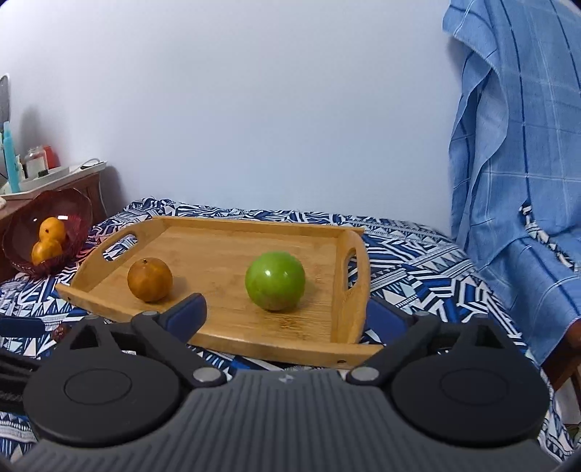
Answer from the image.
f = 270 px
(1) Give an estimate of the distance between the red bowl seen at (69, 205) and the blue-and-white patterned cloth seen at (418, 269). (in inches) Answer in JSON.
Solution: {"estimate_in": 26}
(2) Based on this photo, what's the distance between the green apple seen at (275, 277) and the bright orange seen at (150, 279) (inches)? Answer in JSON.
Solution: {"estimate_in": 5}
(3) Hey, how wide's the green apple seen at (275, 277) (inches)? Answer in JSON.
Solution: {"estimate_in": 2}
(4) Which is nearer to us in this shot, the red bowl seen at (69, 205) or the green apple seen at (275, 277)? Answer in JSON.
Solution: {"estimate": "green apple"}
